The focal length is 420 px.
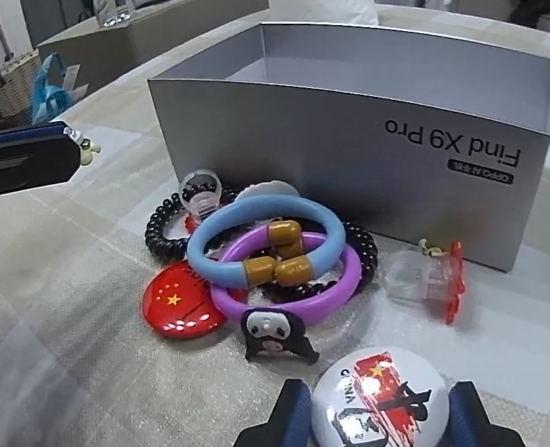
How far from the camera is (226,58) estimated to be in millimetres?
239

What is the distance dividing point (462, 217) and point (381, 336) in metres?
0.054

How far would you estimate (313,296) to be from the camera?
0.132 m

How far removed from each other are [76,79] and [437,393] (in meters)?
0.717

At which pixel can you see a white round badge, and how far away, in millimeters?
[383, 427], 104 millimeters

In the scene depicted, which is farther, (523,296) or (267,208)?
(267,208)

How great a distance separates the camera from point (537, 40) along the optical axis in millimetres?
397

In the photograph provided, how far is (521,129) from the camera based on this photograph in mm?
112

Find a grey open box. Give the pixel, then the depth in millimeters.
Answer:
(362, 131), 148 millimeters

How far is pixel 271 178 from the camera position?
0.192 meters

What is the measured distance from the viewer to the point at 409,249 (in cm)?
16.7

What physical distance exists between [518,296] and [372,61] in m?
0.157

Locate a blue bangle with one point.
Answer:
[261, 240]

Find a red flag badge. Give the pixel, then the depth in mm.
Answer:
(180,304), 156 mm

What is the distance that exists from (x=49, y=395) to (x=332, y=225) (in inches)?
5.28

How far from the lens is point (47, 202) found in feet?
0.848

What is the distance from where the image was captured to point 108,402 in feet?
0.448

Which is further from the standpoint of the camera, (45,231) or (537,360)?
(45,231)

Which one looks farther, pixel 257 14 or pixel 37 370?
pixel 257 14

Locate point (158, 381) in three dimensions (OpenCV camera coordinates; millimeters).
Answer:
(-45, 54, 140)

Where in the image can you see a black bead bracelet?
(158, 224)

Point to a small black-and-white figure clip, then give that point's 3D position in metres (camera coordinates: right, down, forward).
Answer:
[273,332], at (-0.001, 0.033, 0.126)

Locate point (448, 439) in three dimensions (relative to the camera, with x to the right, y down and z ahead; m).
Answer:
(0.049, 0.064, 0.104)
